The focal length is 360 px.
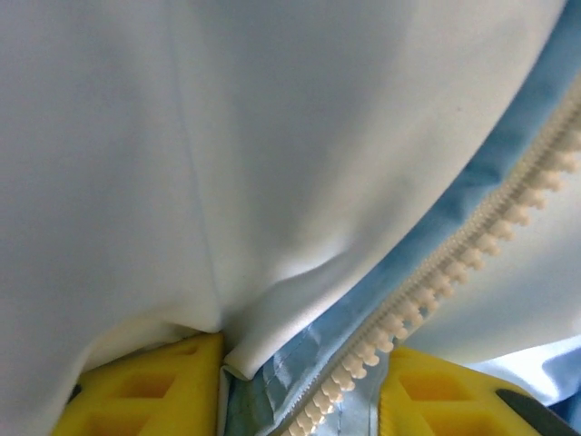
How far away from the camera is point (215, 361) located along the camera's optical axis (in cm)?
7.4

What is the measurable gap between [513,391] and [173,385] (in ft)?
0.203

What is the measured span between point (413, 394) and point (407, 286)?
0.022 meters

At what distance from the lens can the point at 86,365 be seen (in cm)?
6.9

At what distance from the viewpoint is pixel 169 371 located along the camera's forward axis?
0.071m

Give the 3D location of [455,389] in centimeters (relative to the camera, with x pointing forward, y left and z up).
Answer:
(6.9, -3.3, -3.3)

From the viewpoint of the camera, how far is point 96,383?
0.066 metres

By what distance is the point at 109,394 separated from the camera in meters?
0.063

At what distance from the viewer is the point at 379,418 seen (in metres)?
0.067

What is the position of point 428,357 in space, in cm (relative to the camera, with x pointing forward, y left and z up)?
(7.7, -3.1, -2.9)

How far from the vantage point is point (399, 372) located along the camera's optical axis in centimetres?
7.1

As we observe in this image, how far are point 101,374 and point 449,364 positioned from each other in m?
0.070

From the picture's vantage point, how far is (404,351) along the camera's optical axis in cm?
8.0

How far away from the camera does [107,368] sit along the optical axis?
0.237ft

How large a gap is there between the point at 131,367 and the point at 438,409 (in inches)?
2.29

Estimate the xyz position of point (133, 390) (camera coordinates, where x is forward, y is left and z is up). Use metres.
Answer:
(0.069, 0.030, -0.033)
